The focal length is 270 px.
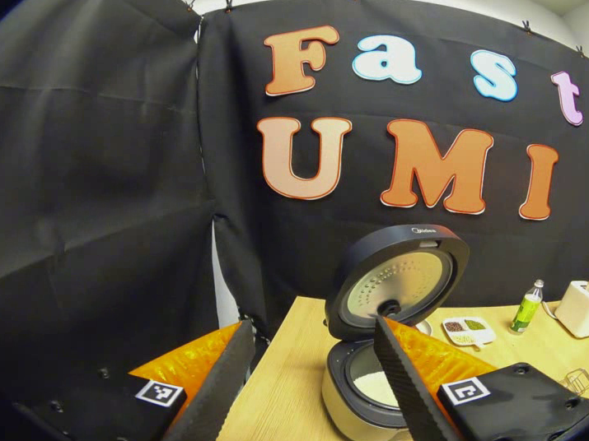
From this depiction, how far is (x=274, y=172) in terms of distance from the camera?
90.9 cm

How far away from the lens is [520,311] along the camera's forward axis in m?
0.536

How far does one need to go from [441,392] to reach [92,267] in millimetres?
680

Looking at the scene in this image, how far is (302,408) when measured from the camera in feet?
1.259

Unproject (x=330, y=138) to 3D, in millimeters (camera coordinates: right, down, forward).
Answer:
(116, -303, 813)

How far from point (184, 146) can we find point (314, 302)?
0.775 meters

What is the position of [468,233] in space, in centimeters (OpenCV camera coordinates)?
(58.4, 5.4, 74.9)

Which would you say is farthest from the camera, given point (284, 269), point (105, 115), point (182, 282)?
point (284, 269)

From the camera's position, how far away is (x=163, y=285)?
0.746 m

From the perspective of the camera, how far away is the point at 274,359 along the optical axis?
0.547 metres

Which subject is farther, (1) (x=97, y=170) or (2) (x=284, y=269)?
(2) (x=284, y=269)

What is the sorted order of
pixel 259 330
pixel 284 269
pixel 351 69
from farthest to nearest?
1. pixel 259 330
2. pixel 284 269
3. pixel 351 69

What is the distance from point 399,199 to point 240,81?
765 mm

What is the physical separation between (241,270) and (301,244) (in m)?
0.318

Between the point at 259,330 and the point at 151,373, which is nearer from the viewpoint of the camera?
the point at 151,373

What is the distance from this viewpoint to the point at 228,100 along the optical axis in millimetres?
892

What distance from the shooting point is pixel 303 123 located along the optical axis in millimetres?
829

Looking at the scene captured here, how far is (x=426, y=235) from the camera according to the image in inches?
12.25

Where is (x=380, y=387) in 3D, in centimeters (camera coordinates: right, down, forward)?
(15.4, 35.7, 38.1)

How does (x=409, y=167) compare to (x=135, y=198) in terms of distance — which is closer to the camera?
(x=135, y=198)

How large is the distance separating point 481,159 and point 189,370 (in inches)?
36.53

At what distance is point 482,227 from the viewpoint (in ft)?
2.393

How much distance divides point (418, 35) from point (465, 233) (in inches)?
32.29
